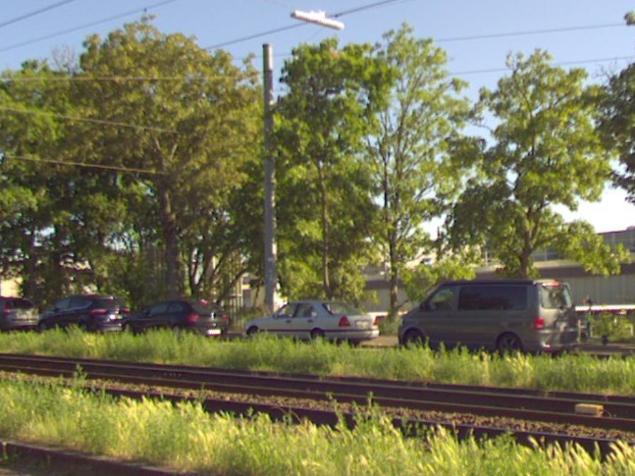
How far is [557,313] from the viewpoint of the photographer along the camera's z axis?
22.9m

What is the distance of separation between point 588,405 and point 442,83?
29.5m

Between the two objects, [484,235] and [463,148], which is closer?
[463,148]

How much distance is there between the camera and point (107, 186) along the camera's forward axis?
54987 mm

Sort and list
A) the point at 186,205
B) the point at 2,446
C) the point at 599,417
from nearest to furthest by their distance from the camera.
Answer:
the point at 2,446, the point at 599,417, the point at 186,205

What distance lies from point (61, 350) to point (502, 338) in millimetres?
10547

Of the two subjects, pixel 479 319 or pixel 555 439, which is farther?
pixel 479 319

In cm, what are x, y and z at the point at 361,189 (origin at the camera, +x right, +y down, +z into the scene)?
(167, -169, 3556)

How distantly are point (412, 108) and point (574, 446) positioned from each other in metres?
33.9

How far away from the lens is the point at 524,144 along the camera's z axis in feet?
113

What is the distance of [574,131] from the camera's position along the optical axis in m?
35.7

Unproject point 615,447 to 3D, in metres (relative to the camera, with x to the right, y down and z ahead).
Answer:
(2.76, 1.87, 8.81)

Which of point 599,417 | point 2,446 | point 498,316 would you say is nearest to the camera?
point 2,446

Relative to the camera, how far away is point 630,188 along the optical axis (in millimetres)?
25855

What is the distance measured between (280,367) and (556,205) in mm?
20815

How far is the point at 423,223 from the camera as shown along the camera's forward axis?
36803 millimetres

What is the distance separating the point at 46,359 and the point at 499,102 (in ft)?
62.2

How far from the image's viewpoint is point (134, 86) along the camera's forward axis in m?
43.4

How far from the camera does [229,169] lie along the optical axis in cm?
4958

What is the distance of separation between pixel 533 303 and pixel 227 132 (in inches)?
916

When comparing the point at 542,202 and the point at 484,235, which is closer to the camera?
the point at 542,202

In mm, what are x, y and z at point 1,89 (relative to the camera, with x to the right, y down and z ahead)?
(-17175, -7828, 55028)

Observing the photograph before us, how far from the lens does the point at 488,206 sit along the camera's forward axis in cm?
3374
